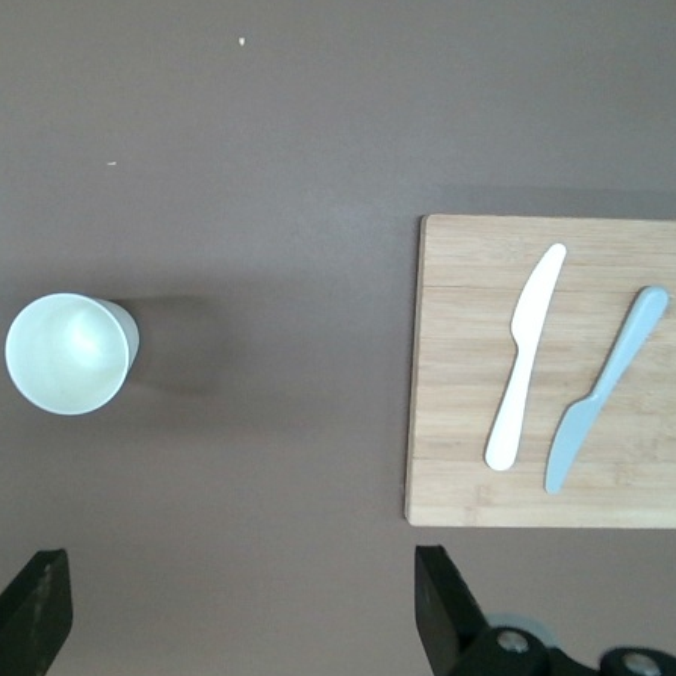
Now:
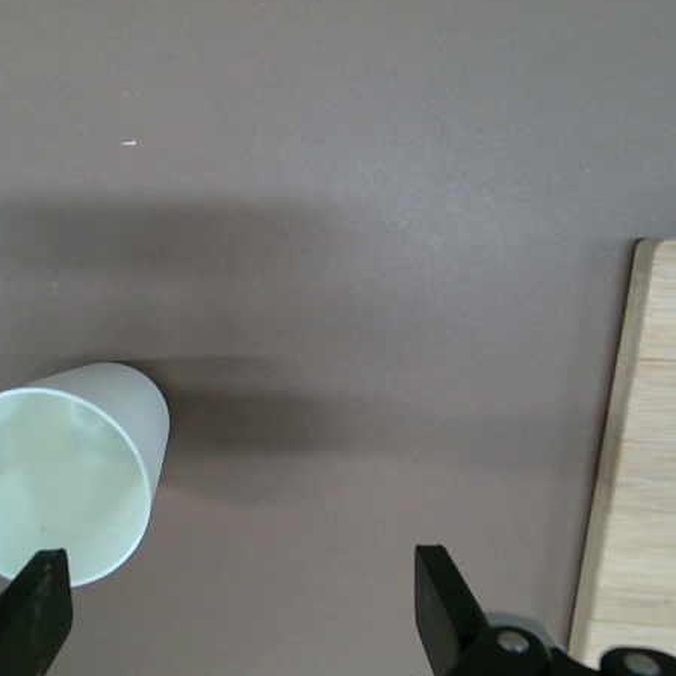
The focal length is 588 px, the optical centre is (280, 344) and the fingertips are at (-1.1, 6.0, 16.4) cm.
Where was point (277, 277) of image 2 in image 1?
[205, 244]
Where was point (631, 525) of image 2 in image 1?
[430, 393]
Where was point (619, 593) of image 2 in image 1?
[428, 439]
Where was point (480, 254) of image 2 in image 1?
[328, 227]
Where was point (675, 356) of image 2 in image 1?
[445, 283]
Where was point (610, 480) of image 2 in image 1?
[416, 364]
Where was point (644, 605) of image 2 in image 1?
[444, 446]
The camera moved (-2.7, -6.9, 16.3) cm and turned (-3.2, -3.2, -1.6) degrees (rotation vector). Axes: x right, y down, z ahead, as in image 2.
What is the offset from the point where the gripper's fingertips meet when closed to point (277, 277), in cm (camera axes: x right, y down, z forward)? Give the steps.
Match in image 1: (205, 244)
Lens distortion: small
With the camera's turn undone = (205, 244) rotated by (3.2, 3.2, 1.6) degrees = (241, 209)
Disparity in y = 209 − 277 = -68 px
Pixels from centre = 209 − 344 = -135 px
Depth = (focal length × move down − pixels from centre × move ahead) / disparity = (588 × (-6.9) − (-135) × 16.3) / (-68) = (-4057.2 − (-2200.5)) / (-68) = -1856.7 / (-68) = 27.3 cm
Right of the camera = (x − centre x) × depth / focal length = (277 − 280) × 27.3 / 588 = -0.1 cm
Down from the camera = (y − centre y) × depth / focal length = (277 − 344) × 27.3 / 588 = -3.1 cm
From the fingertips = (right, down, depth) − fingertips = (-0.1, -3.1, 27.3) − (-1.1, 6.0, 16.4) = (1.0, -9.1, 10.9) cm
Between the fingers? no
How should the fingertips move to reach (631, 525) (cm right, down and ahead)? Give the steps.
Match in image 1: (430, 393)
Lens distortion: small
With the camera's turn undone = (430, 393) rotated by (3.2, 3.2, 1.6) degrees = (464, 365)
Disparity in x = 464 − 631 = -167 px
Pixels from centre = 464 − 280 = 184 px
Depth = (focal length × move right − pixels from centre × move ahead) / disparity = (588 × (-2.7) − 184 × 16.3) / (-167) = (-1587.6 − 2999.2) / (-167) = -4586.8 / (-167) = 27.5 cm
Right of the camera ≈ 16.6 cm
Down from the camera ≈ 8.6 cm
From the fingertips = (right, down, depth) − fingertips = (16.6, 8.6, 27.5) − (-1.1, 6.0, 16.4) = (17.7, 2.6, 11.1) cm
Between the fingers? no
